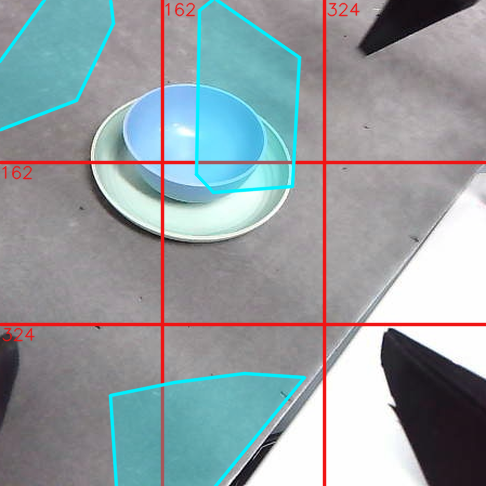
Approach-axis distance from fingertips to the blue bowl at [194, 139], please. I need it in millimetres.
418 mm.
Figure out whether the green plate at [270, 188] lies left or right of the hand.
Right.
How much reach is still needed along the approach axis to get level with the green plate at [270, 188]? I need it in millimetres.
376 mm.
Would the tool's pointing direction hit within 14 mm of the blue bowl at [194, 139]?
No.
